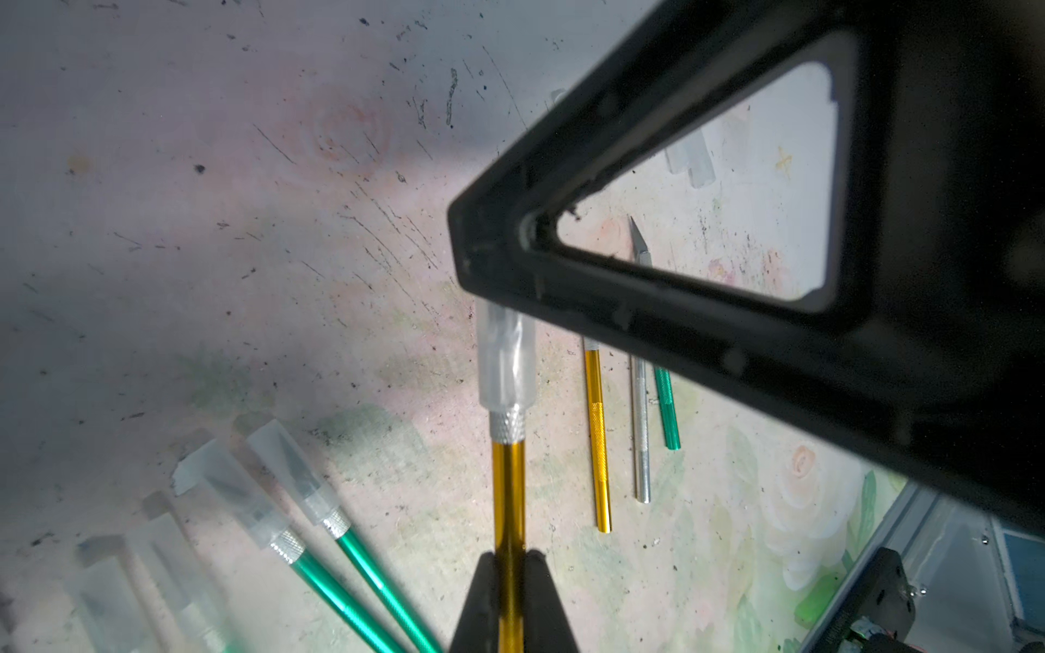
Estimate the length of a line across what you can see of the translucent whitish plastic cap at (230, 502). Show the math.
True span ≈ 4.1 cm
Opposite edges: (186, 457), (271, 543)
Span in the image = √((271 − 186)² + (543 − 457)²) = 121 px
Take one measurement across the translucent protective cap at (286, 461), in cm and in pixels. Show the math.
True span ≈ 4.0 cm
Opposite edges: (260, 428), (329, 515)
Span in the image = √((329 − 260)² + (515 − 428)²) = 111 px
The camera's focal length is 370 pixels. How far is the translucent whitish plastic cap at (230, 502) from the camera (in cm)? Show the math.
Depth = focal length × true span ÷ span in the image = 370 × 4.1 ÷ 121 = 12.5 cm
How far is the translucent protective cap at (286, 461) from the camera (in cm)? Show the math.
Depth = focal length × true span ÷ span in the image = 370 × 4.0 ÷ 111 = 13.3 cm
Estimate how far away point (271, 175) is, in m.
0.143
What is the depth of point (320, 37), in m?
0.152
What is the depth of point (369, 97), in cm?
15.9
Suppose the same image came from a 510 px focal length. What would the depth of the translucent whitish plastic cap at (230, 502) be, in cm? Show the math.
Depth = focal length × true span ÷ span in the image = 510 × 4.1 ÷ 121 = 17.3 cm
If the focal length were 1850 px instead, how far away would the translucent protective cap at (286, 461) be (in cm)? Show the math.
Depth = focal length × true span ÷ span in the image = 1850 × 4.0 ÷ 111 = 66.7 cm
